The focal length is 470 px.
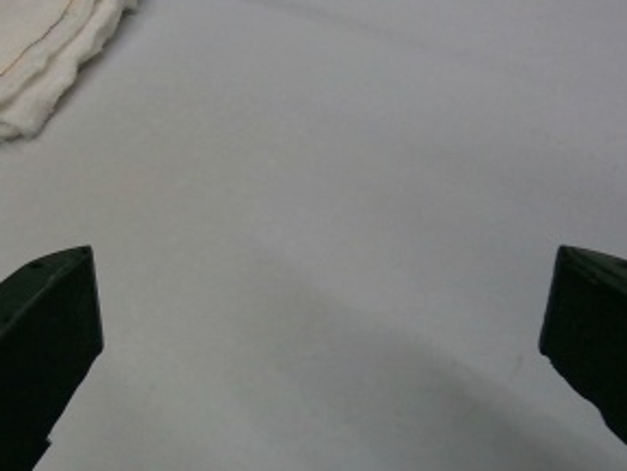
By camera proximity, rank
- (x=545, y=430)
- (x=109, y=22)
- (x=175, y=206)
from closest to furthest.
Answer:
(x=545, y=430)
(x=175, y=206)
(x=109, y=22)

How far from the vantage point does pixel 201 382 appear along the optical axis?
0.14m

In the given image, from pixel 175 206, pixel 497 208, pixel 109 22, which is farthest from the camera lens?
pixel 109 22

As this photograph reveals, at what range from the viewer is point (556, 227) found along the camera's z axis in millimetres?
158

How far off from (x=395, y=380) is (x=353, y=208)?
64mm

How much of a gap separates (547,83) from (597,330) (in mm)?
145

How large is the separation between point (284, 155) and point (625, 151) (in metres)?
0.12

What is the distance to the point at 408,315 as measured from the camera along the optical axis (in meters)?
0.15

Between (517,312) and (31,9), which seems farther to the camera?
(31,9)

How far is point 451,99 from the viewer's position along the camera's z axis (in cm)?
20.0

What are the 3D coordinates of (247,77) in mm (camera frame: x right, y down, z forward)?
(-33, -78, 230)

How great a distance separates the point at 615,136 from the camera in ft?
0.58

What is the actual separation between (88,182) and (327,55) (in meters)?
0.13

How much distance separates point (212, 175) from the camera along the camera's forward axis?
0.637ft

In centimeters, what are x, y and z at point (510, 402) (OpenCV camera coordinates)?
(5.2, 4.4, 13.0)

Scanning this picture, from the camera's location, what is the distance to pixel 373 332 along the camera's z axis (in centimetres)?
14.5

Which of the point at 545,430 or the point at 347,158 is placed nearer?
the point at 545,430

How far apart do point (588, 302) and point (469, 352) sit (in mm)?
58

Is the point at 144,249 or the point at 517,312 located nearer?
the point at 517,312

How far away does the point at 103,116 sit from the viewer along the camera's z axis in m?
0.23

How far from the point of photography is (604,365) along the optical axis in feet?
0.27

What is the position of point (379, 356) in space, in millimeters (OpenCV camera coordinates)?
(19, 35, 141)

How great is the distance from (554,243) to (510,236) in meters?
0.01
